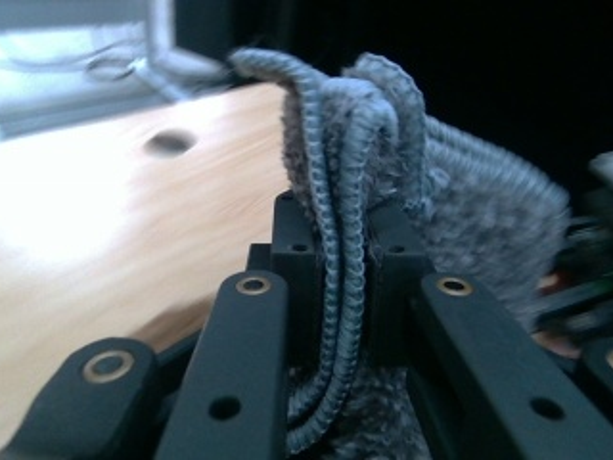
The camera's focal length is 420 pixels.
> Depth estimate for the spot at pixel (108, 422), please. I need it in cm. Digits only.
5.0
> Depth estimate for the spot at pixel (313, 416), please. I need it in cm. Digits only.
9.3
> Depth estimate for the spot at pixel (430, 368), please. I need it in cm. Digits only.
7.4
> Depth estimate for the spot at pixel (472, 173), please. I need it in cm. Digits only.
11.9
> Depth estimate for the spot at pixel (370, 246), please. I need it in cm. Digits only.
9.0
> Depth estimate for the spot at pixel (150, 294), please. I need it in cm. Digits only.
32.6
